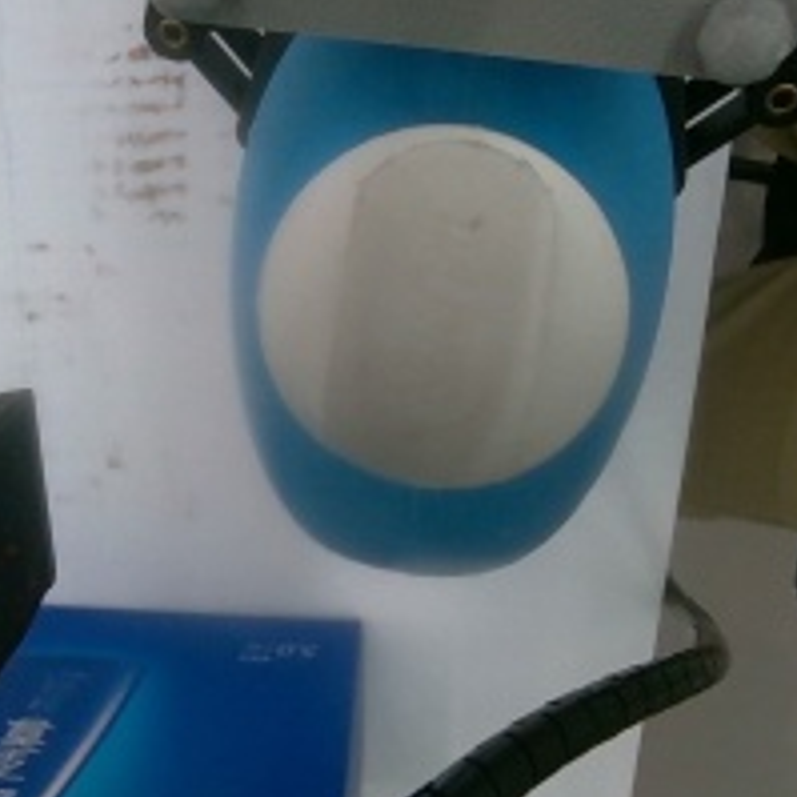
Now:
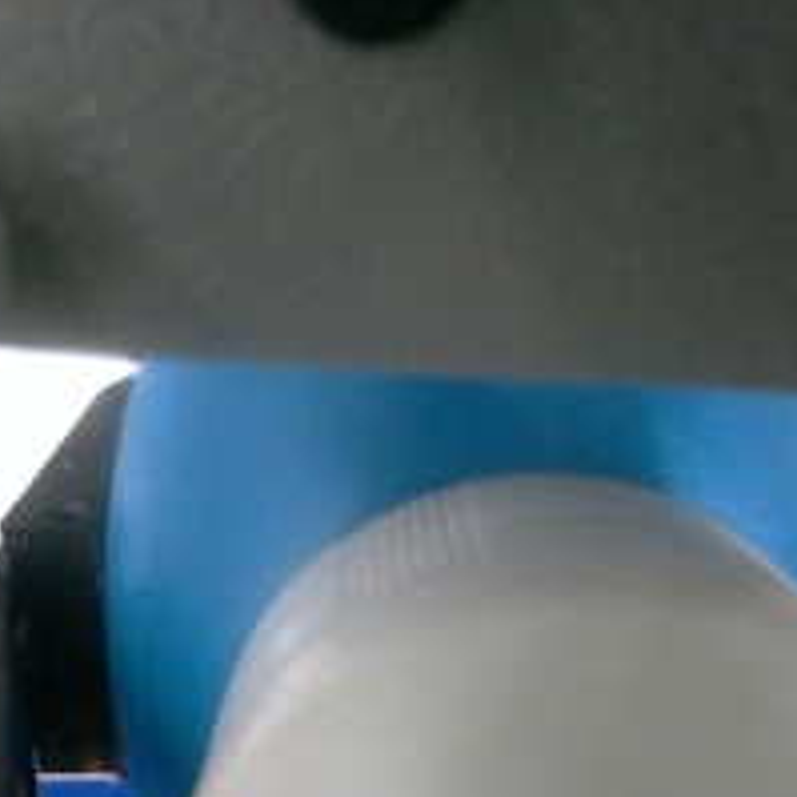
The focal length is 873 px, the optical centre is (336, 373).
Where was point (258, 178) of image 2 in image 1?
moved
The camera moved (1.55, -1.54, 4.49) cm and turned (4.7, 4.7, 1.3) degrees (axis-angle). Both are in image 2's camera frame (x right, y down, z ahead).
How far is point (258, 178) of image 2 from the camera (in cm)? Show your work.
In image 1: it moved, so can't triangulate
Depth by eye ≈ 5.0 cm
